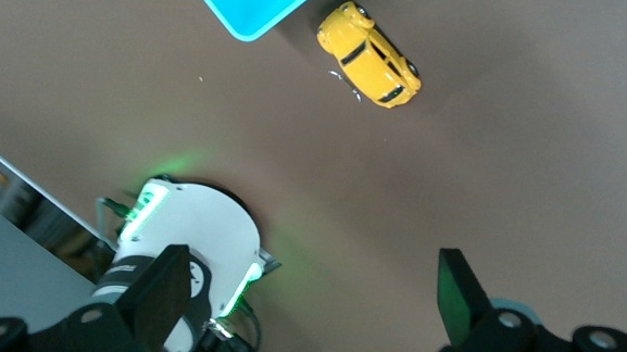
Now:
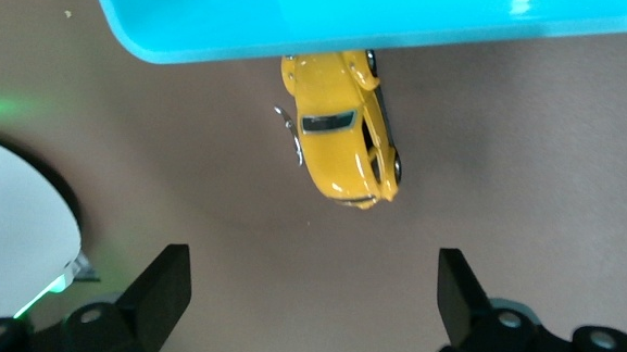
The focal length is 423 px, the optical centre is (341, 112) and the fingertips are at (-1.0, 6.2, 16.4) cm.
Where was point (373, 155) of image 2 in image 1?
[387, 60]
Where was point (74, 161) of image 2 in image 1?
[239, 179]
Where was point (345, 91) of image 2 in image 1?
[354, 33]
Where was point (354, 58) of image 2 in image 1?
[350, 12]
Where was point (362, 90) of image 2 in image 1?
[364, 29]
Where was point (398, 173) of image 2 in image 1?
[415, 71]
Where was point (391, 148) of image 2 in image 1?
[401, 57]
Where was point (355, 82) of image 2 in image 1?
[358, 25]
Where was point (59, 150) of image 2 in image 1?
[228, 175]
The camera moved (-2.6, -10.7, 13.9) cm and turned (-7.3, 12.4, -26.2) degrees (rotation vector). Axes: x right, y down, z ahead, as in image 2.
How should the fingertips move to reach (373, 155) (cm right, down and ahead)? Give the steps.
Same point in image 1: (387, 60)
Lens distortion: small
With the camera's turn undone = (387, 60) rotated by (7.3, -12.4, 26.2) degrees = (329, 12)
Disparity in y = 12 − 155 = -143 px
Pixels from centre = 12 − 112 = -100 px
Depth = (focal length × move down − pixels from centre × move ahead) ÷ disparity = (423 × (-10.7) − (-100) × 13.9) ÷ (-143) = (-4526.1 − (-1390)) ÷ (-143) = -3136.1 ÷ (-143) = 21.9 cm
Right of the camera = (x − centre x) × depth ÷ focal length = (373 − 341) × 21.9 ÷ 423 = 1.7 cm
Down from the camera = (y − centre y) × depth ÷ focal length = (155 − 112) × 21.9 ÷ 423 = 2.2 cm
Offset = (right, down, depth) − fingertips = (1.7, 2.2, 21.9) − (-1.0, 6.2, 16.4) = (2.7, -4.0, 5.5) cm
Would the fingertips close on that exact spot? no
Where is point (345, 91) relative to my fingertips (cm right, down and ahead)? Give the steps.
Same point in image 1: (354, 33)
Lens distortion: small
With the camera's turn undone = (354, 33) rotated by (7.3, -12.4, 26.2) degrees = (311, -30)
Disparity in y = -30 − 91 = -121 px
Pixels from centre = -30 − 112 = -142 px
Depth = (focal length × move down − pixels from centre × move ahead) ÷ disparity = (423 × (-10.7) − (-142) × 13.9) ÷ (-121) = (-4526.1 − (-1973.8)) ÷ (-121) = -2552.3 ÷ (-121) = 21.1 cm
Right of the camera = (x − centre x) × depth ÷ focal length = (345 − 341) × 21.1 ÷ 423 = 0.2 cm
Down from the camera = (y − centre y) × depth ÷ focal length = (91 − 112) × 21.1 ÷ 423 = -1.0 cm
Offset = (right, down, depth) − fingertips = (0.2, -1.0, 21.1) − (-1.0, 6.2, 16.4) = (1.2, -7.2, 4.7) cm
Would the fingertips close on that exact spot? no
